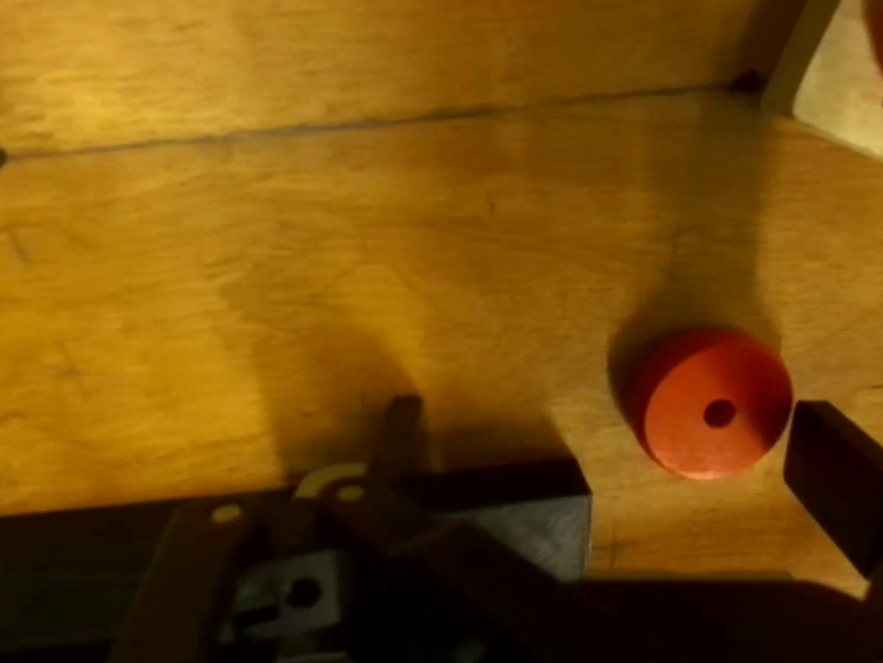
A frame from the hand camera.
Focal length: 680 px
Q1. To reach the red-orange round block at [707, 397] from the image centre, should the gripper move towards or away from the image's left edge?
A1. away from

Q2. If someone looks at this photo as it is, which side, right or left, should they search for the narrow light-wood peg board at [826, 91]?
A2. right

